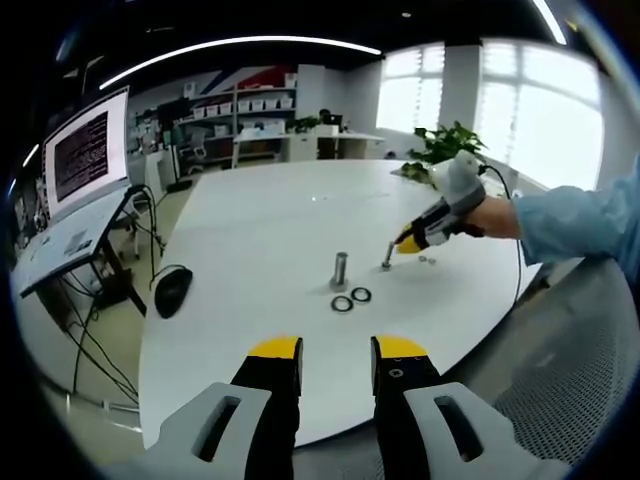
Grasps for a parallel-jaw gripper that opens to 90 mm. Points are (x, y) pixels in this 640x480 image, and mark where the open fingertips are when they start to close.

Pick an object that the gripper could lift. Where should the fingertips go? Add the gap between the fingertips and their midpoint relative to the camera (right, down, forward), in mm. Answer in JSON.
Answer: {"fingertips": [[329, 272], [352, 267]], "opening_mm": 40, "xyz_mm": [13, 42, 348]}

